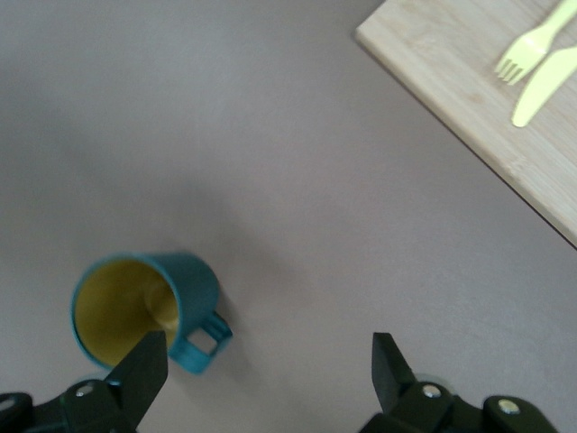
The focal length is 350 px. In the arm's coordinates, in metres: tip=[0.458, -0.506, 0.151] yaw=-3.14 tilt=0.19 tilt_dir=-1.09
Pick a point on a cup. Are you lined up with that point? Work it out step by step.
Cup: at (131, 293)
Going straight down, the gripper lands at: (296, 301)
Offset right in the picture: about -0.149 m
Offset up in the picture: about 0.010 m
Picture right, in the arm's axes = (cos(yaw), sin(yaw)) = (cos(-3.14), sin(-3.14)) = (-1.000, -0.002)
Picture up, in the arm's axes = (-sin(yaw), cos(yaw)) = (0.002, -1.000)
Move = offset right * picture right + offset up * picture up = -0.149 * (-1.000, -0.002) + 0.010 * (0.002, -1.000) = (0.149, -0.010) m
New position = tip + move = (0.458, -0.506) + (0.149, -0.010) = (0.607, -0.516) m
Distance to move = sqrt(0.149^2 + (-0.010)^2) = 0.149 m
Lined up (within 0.02 m)? 0.149 >= 0.02, so no
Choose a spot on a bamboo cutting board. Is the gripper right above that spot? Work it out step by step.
Bamboo cutting board: at (442, 47)
Going straight down, the gripper lands at: (296, 301)
Offset right in the picture: about 0.135 m
Offset up in the picture: about 0.224 m
Picture right, in the arm's axes = (cos(yaw), sin(yaw)) = (cos(-3.14), sin(-3.14)) = (-1.000, -0.002)
Picture up, in the arm's axes = (-sin(yaw), cos(yaw)) = (0.002, -1.000)
Move = offset right * picture right + offset up * picture up = 0.135 * (-1.000, -0.002) + 0.224 * (0.002, -1.000) = (-0.135, -0.224) m
New position = tip + move = (0.458, -0.506) + (-0.135, -0.224) = (0.323, -0.730) m
Distance to move = sqrt((-0.135)^2 + (-0.224)^2) = 0.262 m
Lined up (within 0.02 m)? 0.262 >= 0.02, so no
